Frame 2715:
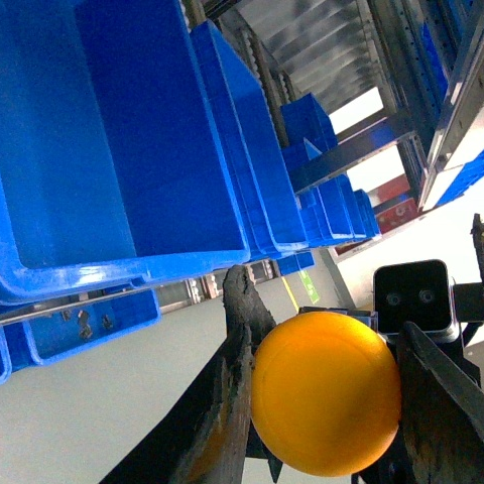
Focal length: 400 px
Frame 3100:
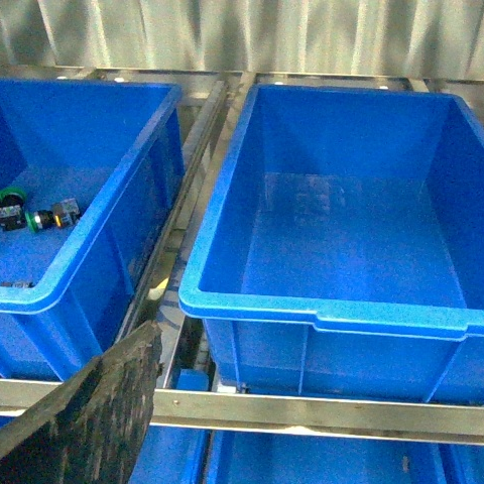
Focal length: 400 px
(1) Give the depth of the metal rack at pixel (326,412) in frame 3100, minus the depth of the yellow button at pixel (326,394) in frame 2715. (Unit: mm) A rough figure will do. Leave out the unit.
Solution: 323
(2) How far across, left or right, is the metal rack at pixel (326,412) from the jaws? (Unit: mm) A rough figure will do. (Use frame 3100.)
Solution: right by 35
